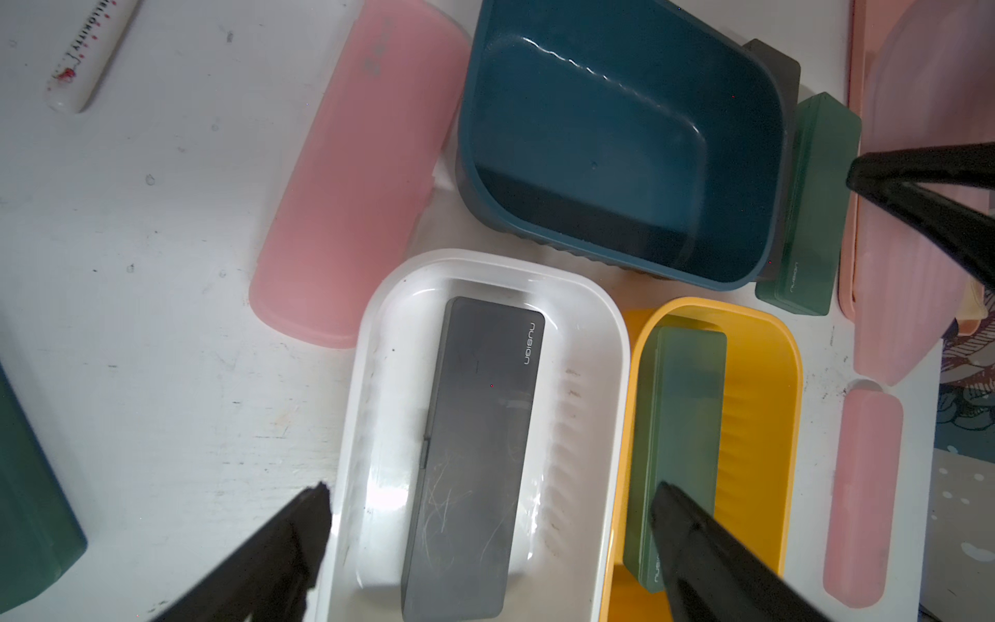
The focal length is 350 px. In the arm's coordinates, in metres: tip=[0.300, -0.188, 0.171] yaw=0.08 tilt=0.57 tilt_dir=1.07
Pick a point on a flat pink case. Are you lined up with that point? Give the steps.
Flat pink case: at (355, 188)
Where the gripper would land: (417, 382)
Error right in the image: about -0.040 m
Error up in the image: about 0.119 m
Image right, in the arm's axes = (cos(yaw), sin(yaw)) = (cos(0.08), sin(0.08)) = (0.997, 0.080)
Image up, in the arm's axes = (-sin(yaw), cos(yaw)) = (-0.080, 0.997)
Move = error right * image right + error up * image up = -0.040 * (0.997, 0.080) + 0.119 * (-0.080, 0.997) = (-0.049, 0.115) m
Goal = tip + move = (0.300, -0.188) + (-0.049, 0.115) = (0.251, -0.073) m
Length of the move = sqrt((-0.049)^2 + 0.115^2) = 0.125 m
Lined up (within 0.02 m)? 0.125 >= 0.02, so no
